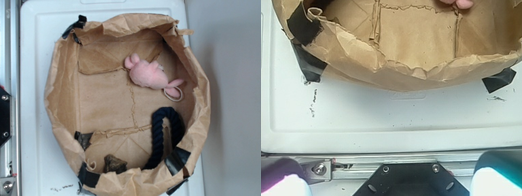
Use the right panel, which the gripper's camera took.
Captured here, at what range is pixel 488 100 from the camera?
0.294 meters

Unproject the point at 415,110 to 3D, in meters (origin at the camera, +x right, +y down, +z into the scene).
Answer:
(0.030, 0.015, 0.291)

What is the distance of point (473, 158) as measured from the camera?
0.930ft

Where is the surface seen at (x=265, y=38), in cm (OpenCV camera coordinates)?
(-17.0, -8.0, 29.2)

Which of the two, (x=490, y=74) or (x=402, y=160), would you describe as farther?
(x=402, y=160)

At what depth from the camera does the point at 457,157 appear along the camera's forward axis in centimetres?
28.3

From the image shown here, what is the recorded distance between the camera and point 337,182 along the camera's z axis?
29.2cm

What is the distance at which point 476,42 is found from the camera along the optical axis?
0.289m

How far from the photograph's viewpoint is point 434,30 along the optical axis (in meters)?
0.296

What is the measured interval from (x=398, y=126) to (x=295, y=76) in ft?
0.496

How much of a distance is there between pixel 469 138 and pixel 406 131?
0.080 metres

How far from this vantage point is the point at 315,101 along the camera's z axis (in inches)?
11.38

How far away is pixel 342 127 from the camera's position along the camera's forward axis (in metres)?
0.288

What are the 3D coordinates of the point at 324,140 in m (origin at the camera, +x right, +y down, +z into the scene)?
(-0.086, 0.055, 0.285)

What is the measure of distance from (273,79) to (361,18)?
0.142m

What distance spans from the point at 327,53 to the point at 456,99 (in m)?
0.181

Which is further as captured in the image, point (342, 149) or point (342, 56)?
point (342, 149)

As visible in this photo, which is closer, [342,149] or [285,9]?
[285,9]

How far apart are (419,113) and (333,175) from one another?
0.134m

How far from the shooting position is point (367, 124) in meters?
0.289

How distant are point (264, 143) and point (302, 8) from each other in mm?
200
